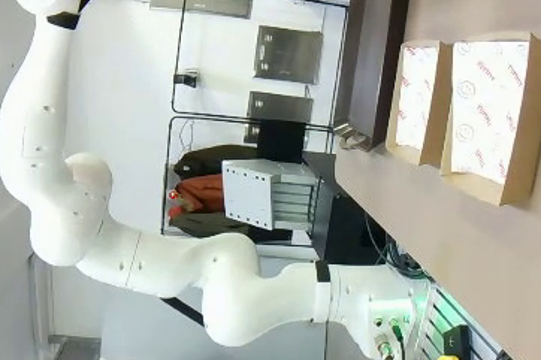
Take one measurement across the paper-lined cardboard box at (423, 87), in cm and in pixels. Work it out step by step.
Physical size ≈ 15.0 cm
Edges: (412, 164), (430, 41)
Size in the image = √((430 − 412)² + (164 − 41)²) = 124 px
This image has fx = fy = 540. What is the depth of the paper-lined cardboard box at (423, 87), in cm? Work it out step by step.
Distance from the camera = focal length × physical size ÷ size in the image = 540 × 15.0 ÷ 124 = 65.3 cm
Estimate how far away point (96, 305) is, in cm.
440.0
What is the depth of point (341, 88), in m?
1.055
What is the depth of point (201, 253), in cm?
94.5
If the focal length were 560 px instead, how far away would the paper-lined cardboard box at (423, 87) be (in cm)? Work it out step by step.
Distance from the camera = focal length × physical size ÷ size in the image = 560 × 15.0 ÷ 124 = 67.7 cm
